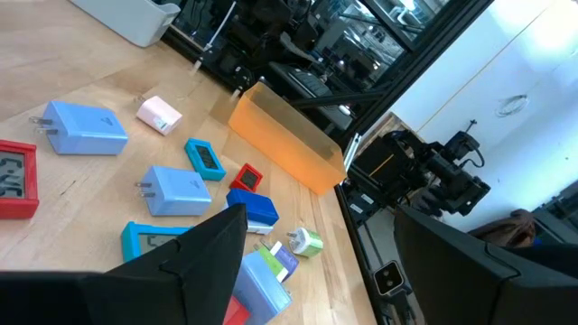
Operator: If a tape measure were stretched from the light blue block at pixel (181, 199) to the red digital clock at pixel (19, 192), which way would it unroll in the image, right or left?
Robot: left
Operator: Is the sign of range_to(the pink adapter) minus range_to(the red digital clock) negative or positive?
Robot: positive
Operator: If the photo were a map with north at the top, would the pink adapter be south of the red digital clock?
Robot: no
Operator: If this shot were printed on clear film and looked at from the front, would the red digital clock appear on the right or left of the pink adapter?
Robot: left
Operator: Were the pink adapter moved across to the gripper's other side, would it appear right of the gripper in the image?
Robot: yes
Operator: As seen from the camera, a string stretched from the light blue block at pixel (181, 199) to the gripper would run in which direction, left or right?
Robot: right
